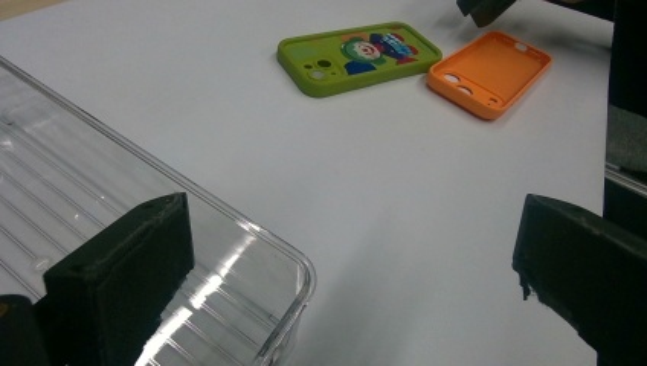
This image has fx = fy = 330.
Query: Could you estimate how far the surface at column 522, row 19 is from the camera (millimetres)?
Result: 427 mm.
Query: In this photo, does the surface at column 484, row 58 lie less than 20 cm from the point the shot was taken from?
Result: Nope.
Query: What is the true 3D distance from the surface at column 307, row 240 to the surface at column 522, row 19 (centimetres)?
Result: 43.6 cm.
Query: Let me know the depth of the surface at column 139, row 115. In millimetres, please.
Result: 236 mm.
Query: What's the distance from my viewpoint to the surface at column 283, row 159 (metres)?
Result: 0.225 m.
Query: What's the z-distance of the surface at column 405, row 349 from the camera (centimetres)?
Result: 15.9 cm.
